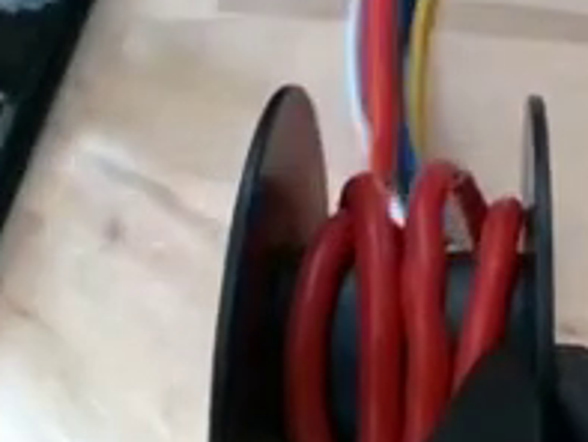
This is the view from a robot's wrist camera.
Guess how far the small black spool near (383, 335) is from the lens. 11.3 centimeters
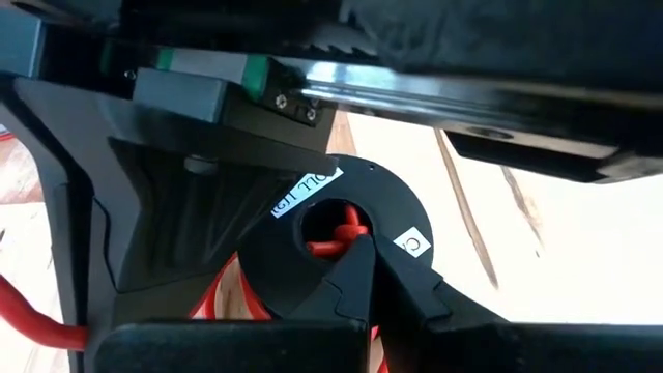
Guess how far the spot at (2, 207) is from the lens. 13.1 centimeters
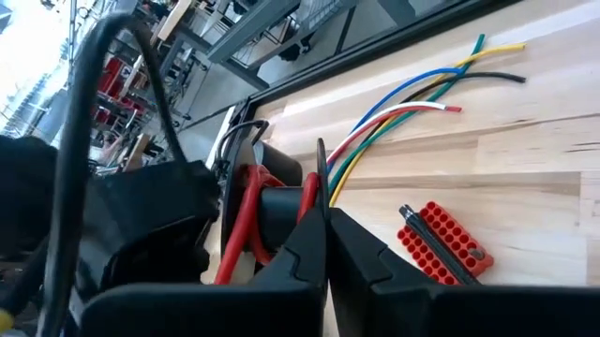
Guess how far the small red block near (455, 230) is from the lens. 24.0 centimeters
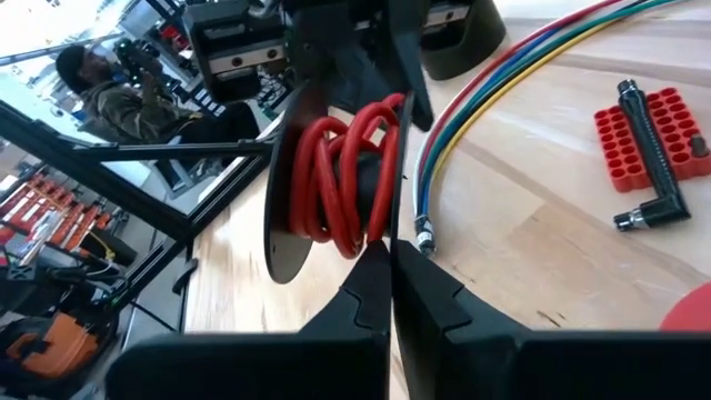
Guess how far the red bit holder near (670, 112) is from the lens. 21.8 centimeters
